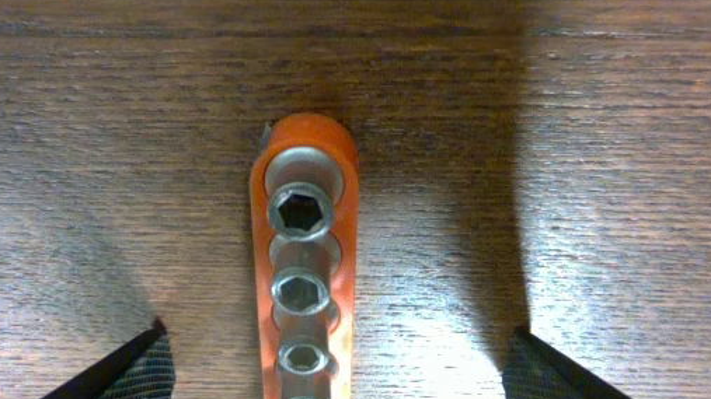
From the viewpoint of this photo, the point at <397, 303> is 3.6in away.
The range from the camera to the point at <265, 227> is 2.8in.
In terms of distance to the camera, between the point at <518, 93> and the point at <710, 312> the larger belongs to the point at <710, 312>.
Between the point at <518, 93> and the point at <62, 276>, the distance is 3.6in.
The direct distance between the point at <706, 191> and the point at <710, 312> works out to 1.2in.
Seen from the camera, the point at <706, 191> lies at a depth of 3.3in.
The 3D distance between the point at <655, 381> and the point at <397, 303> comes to 2.5in.
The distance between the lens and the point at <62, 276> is 3.5in.
